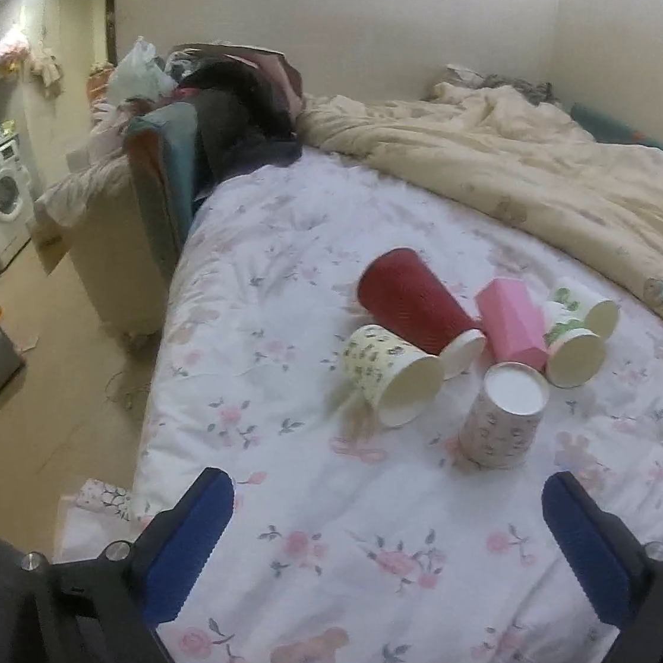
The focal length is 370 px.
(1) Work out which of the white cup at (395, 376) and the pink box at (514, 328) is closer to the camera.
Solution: the white cup
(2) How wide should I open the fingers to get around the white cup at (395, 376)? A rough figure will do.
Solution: 2 in
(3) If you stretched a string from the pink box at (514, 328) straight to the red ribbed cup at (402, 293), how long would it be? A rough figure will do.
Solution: 5 in
